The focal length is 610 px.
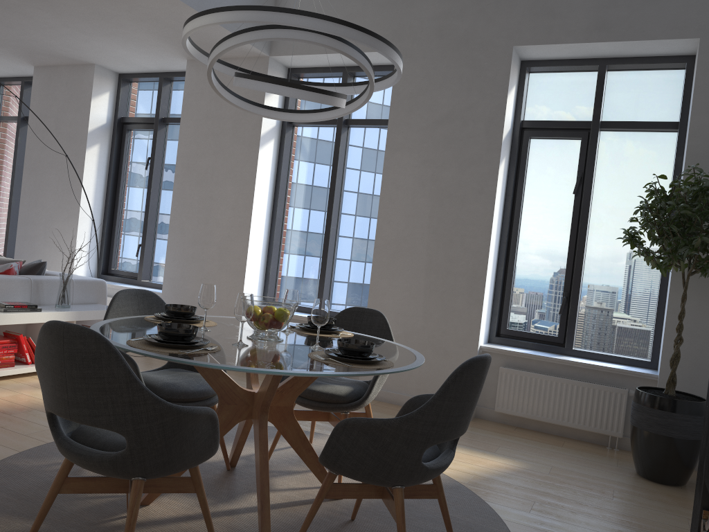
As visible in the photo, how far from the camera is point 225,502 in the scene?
2.83m

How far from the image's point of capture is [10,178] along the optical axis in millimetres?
8050

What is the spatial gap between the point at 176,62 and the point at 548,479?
17.4ft

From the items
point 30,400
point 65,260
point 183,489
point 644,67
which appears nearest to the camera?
point 183,489

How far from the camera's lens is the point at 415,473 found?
7.24 feet

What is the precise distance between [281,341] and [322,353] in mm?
291

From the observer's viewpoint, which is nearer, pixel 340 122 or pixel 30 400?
pixel 30 400

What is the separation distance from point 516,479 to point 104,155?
574cm

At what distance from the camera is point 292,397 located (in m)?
2.90

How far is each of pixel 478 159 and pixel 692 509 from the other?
2831mm

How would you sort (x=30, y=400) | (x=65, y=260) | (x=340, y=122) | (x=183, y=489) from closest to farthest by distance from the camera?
(x=183, y=489), (x=30, y=400), (x=340, y=122), (x=65, y=260)

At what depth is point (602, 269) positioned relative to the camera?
4970 mm

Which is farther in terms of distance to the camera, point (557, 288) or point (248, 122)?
point (248, 122)

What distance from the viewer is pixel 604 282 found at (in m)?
4.96

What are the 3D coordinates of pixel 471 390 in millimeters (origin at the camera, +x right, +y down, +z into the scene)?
(428, 453, 2237)

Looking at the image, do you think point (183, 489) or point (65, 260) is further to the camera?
point (65, 260)

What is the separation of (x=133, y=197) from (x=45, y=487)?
191 inches

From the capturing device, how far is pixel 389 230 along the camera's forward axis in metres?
5.26

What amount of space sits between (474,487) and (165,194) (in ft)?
16.2

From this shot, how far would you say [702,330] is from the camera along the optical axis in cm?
425

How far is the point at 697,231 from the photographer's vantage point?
3.84 metres

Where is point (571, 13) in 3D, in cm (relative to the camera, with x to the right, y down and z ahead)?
(166, -193, 469)

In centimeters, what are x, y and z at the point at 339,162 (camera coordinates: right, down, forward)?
(-14, -100, 590)
